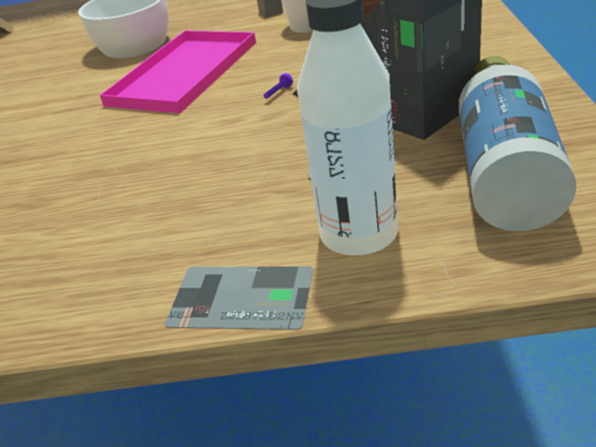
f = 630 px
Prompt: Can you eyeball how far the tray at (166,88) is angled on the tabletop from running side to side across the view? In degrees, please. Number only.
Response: 66

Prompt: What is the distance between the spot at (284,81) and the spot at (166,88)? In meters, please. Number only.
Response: 0.132

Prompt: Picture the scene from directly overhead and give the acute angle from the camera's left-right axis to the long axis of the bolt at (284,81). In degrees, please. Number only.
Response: 56

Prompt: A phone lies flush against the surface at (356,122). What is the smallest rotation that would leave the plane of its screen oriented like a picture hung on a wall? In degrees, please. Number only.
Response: 1

